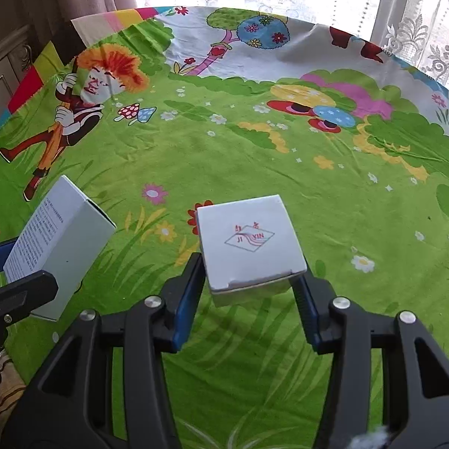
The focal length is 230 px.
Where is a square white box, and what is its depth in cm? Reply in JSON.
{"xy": [249, 244], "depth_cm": 9.5}
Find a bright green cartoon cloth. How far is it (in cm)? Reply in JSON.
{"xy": [193, 107], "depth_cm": 26.3}
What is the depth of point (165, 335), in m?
0.065
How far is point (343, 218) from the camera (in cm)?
18.5
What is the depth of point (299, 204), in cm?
19.2
